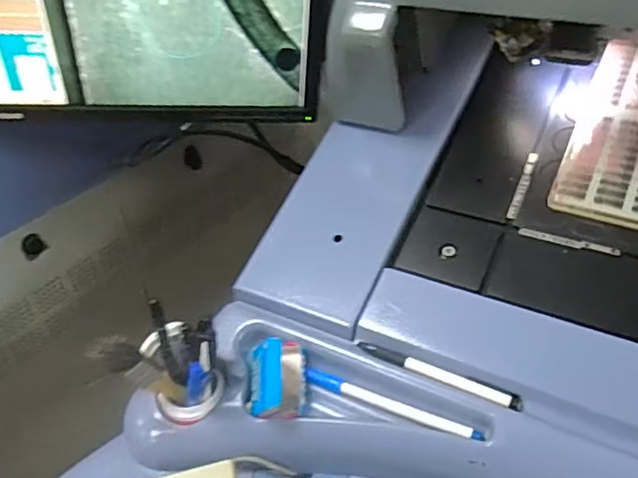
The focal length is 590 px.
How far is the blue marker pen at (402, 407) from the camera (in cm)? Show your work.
Edges: (305, 374), (485, 439)
True size across the view: about 15.3 cm
Size in pixels = sqrt((485 - 305)^2 + (439 - 374)^2) = 191 px
Distance = focal length * true size / size in pixels = 590 * 15.3 / 191 = 47.3 cm
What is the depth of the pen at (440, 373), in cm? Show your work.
Edges: (357, 345), (522, 405)
True size across the view: about 13.9 cm
Size in pixels = sqrt((522 - 357)^2 + (405 - 345)^2) = 176 px
Distance = focal length * true size / size in pixels = 590 * 13.9 / 176 = 46.6 cm
